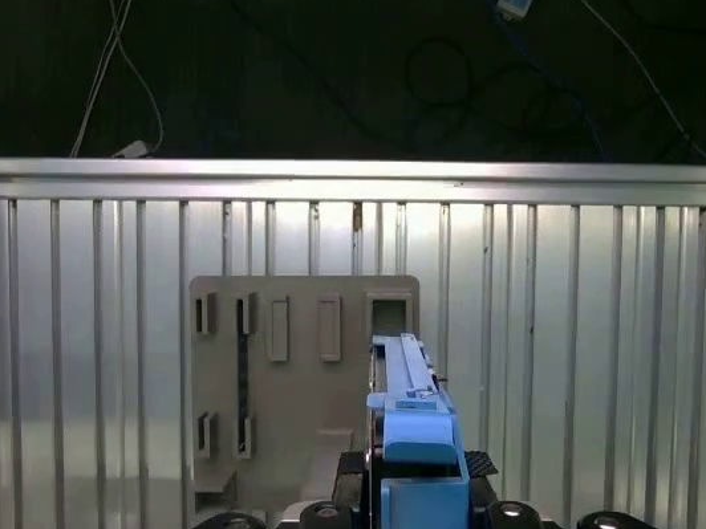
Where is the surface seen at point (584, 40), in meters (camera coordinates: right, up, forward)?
(0.575, 0.557, 1.282)

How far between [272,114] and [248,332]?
0.97 metres

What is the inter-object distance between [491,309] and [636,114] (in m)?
1.07

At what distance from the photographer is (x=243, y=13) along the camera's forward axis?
1327 millimetres

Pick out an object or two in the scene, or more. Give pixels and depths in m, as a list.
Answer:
- disk (413, 414): 0.140 m

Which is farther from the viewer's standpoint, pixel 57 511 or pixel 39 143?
pixel 39 143

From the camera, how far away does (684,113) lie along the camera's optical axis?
127.3 centimetres

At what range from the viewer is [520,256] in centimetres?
47.9

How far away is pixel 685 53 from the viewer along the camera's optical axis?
1.27 meters

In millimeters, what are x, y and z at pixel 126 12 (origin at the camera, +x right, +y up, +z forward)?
(-567, 633, 1347)

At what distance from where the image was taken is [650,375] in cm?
47.4

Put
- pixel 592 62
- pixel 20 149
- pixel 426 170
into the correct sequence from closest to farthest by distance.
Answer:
pixel 426 170 → pixel 592 62 → pixel 20 149

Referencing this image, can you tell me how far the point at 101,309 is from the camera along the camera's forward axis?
19.56 inches

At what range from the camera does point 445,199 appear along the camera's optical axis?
48.1 cm

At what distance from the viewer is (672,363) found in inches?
18.62

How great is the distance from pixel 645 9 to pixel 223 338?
1.35 m

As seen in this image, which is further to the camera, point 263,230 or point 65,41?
point 65,41

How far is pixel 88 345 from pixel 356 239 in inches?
10.59
